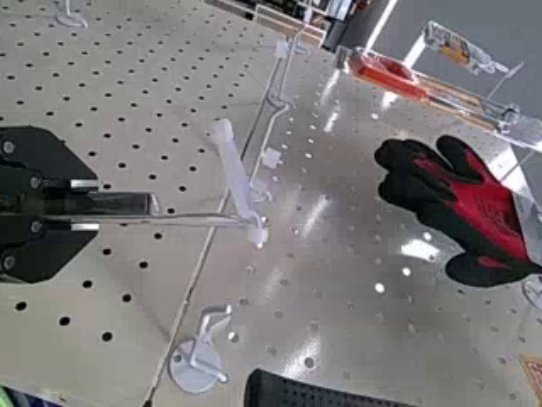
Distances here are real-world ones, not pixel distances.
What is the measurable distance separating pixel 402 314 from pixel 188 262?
188mm

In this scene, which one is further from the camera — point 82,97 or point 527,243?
point 82,97

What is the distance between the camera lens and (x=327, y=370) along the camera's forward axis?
26.6 centimetres

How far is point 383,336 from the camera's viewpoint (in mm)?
301

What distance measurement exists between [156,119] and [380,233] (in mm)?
259

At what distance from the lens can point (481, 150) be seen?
1.897 feet

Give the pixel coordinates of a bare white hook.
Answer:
[234,170]

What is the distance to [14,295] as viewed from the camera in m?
0.224

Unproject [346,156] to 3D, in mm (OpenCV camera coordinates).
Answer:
(89, -56, 447)

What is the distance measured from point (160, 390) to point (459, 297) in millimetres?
285

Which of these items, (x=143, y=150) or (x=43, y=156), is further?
(x=143, y=150)

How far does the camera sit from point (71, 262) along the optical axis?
0.252 meters

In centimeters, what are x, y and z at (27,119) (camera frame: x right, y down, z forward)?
(-22.3, -7.7, 32.0)

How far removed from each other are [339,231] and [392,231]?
0.210ft

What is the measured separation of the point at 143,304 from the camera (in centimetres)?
25.1

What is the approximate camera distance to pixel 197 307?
0.264m

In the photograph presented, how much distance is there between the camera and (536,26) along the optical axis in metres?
1.789

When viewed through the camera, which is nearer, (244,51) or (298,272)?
(298,272)
